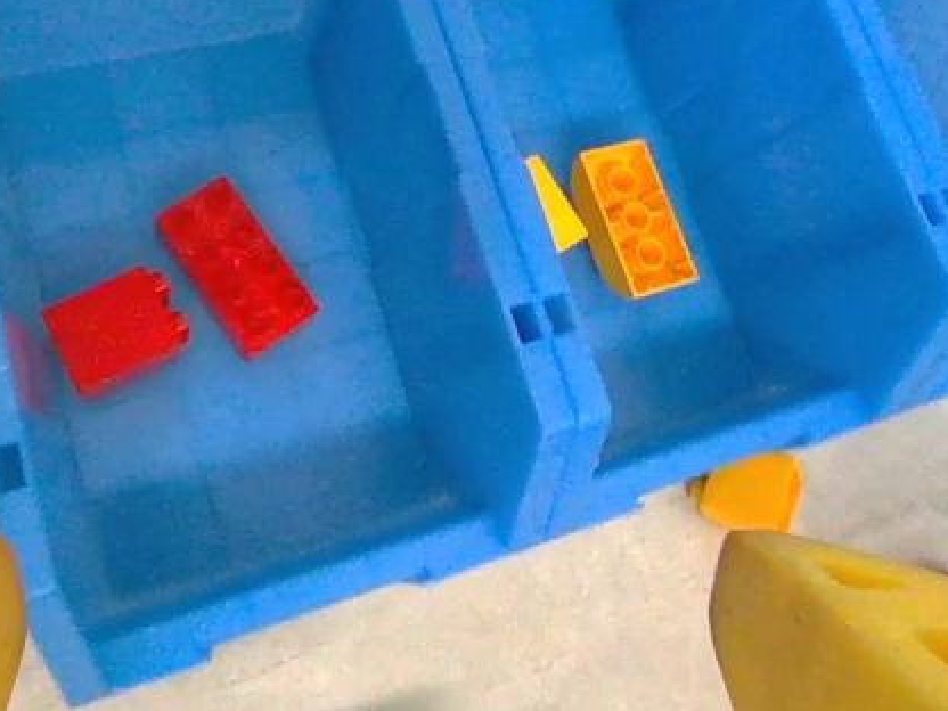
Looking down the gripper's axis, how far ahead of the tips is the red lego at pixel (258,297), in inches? 8.7
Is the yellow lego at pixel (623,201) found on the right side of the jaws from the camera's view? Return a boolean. true
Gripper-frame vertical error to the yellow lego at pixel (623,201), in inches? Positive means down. 3.0
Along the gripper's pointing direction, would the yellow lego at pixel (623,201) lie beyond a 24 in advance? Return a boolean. false
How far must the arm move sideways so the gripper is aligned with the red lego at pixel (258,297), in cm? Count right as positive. -3.7
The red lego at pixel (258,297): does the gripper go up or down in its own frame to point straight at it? down
